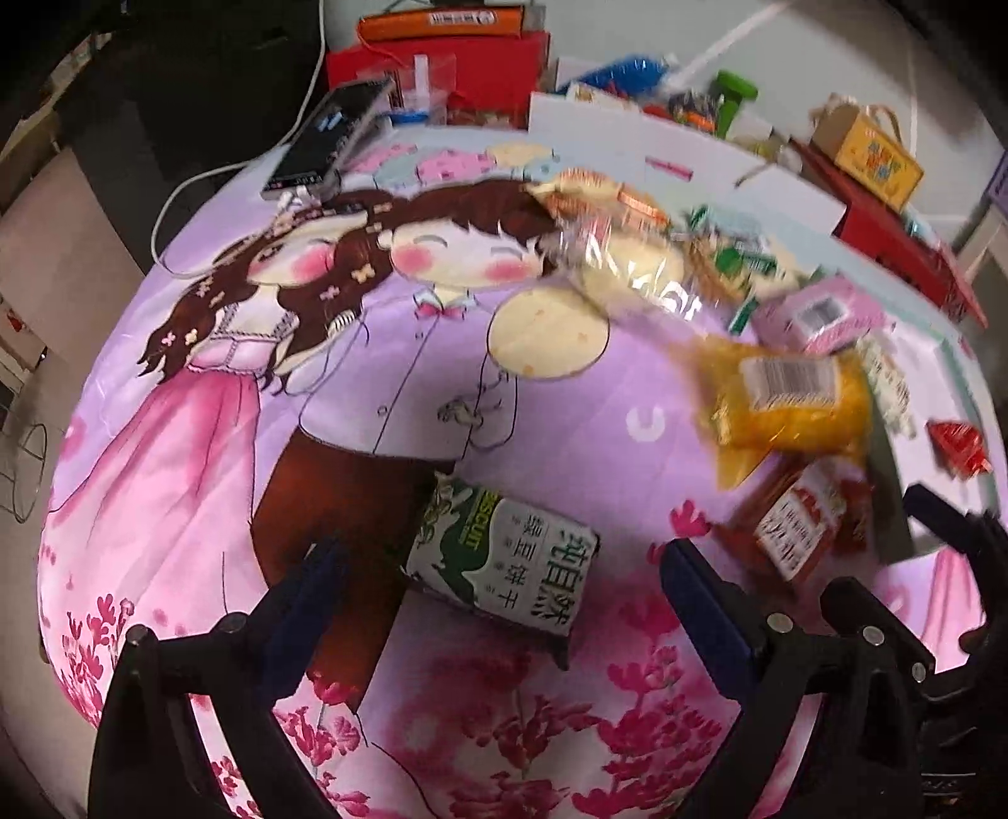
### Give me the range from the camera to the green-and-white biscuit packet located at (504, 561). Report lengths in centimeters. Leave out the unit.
12.3

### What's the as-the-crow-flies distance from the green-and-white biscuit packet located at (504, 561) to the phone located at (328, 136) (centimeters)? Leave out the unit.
36.3

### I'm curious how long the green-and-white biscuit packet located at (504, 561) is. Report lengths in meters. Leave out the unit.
0.060

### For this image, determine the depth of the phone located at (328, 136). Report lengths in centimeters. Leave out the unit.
24.1

